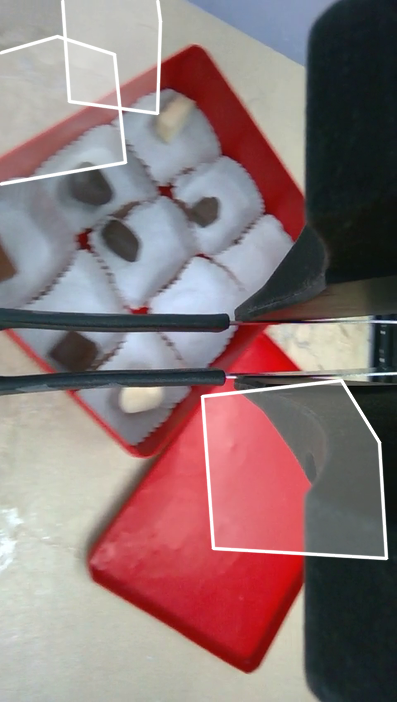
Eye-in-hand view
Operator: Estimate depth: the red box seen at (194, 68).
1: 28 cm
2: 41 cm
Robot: 1
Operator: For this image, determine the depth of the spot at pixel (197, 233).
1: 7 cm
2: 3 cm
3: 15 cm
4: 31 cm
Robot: 4
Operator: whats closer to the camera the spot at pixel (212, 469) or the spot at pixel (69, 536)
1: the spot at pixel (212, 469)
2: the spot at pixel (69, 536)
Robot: 2
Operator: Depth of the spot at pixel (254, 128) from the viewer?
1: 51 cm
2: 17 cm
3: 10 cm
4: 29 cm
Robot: 4
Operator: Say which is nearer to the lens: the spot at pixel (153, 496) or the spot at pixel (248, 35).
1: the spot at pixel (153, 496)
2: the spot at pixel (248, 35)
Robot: 1
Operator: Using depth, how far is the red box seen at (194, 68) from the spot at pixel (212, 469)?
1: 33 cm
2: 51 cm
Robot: 1
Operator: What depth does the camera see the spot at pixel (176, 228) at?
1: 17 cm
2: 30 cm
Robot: 2
